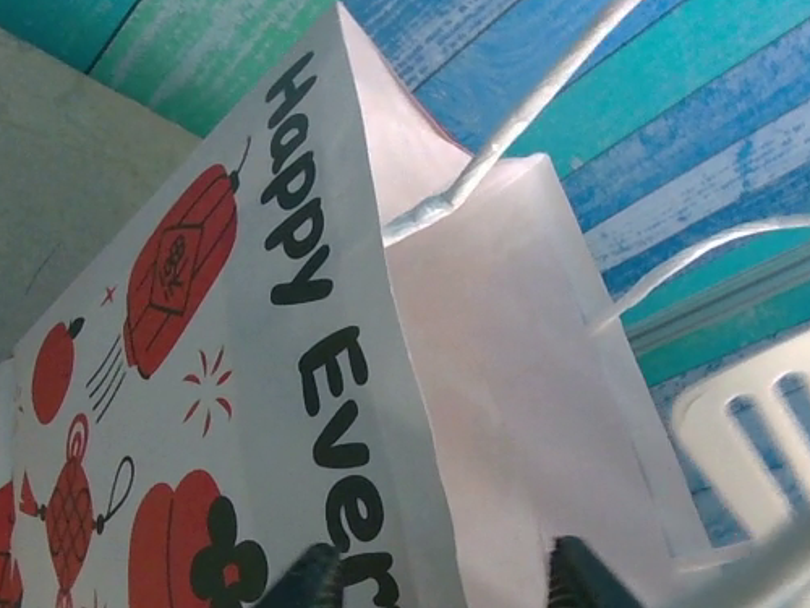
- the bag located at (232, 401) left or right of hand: Left
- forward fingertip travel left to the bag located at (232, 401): 2.3 inches
